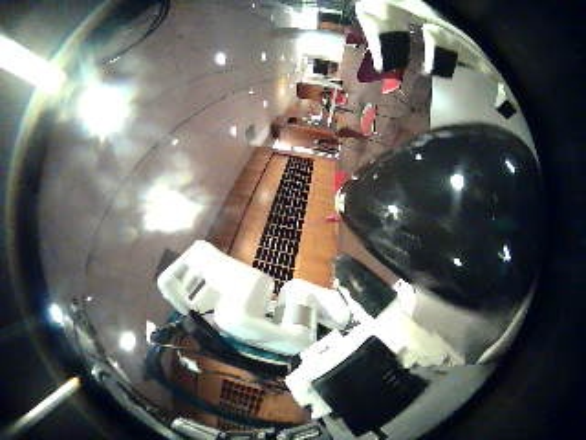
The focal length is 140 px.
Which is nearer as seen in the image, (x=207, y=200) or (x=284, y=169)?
(x=207, y=200)

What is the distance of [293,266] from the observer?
2961 millimetres

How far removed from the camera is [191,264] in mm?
295

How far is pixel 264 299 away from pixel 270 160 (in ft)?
15.01

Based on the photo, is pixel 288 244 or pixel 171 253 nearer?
pixel 171 253

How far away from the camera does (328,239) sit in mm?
3222

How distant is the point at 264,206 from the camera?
3569 millimetres

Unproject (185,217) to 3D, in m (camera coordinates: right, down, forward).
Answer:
(-2.078, 0.013, 2.353)

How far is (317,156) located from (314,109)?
268.0 cm

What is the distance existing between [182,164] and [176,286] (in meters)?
2.59

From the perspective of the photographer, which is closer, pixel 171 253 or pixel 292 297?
pixel 292 297

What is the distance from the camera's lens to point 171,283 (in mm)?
232

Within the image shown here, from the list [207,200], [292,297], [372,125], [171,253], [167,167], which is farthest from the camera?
[207,200]

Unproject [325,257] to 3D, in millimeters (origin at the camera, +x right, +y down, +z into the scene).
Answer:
(770, 924, 3025)

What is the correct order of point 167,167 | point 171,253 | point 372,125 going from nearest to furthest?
1. point 372,125
2. point 167,167
3. point 171,253

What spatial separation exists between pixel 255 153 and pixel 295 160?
55.99 inches

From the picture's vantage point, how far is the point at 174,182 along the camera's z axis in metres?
1.90

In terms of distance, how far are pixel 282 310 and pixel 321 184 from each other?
390.9 cm

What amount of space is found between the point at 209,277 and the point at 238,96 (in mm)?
4007

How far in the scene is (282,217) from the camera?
11.484ft

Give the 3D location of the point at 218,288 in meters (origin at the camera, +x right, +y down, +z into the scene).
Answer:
(-0.157, 0.157, 0.261)

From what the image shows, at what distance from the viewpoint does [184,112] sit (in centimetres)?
152.7

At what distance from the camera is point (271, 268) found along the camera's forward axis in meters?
2.94
